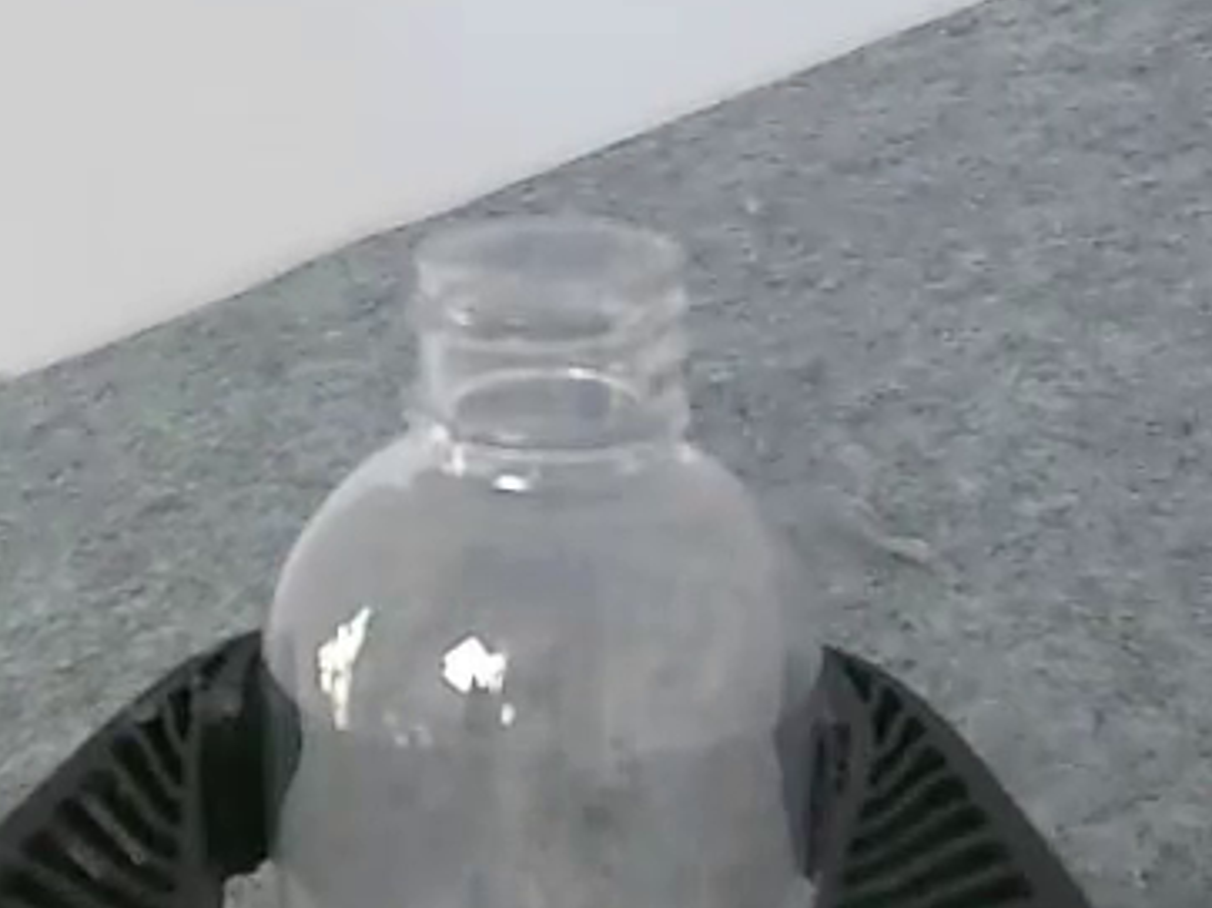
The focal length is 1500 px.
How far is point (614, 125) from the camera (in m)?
0.509
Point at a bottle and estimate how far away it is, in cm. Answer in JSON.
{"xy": [540, 665], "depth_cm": 11.3}
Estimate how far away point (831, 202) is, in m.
0.445
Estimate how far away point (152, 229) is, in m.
0.473
